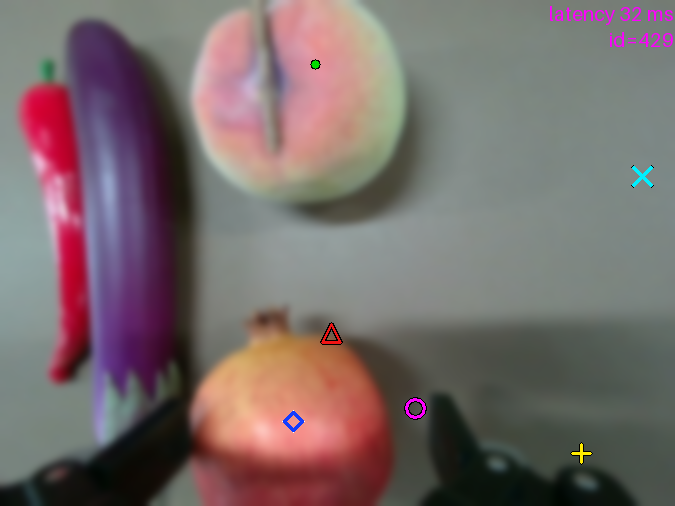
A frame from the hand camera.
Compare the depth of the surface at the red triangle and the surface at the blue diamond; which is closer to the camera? the surface at the blue diamond
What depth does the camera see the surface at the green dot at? ~13.2 centimeters
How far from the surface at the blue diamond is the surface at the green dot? ~11.6 centimeters
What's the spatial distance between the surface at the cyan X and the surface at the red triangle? ~15.4 centimeters
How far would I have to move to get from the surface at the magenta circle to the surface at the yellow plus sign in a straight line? ~7.2 centimeters
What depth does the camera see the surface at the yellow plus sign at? ~17.4 centimeters
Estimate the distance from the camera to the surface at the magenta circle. ~19.0 centimeters
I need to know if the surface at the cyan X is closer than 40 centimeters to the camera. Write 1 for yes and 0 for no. 1
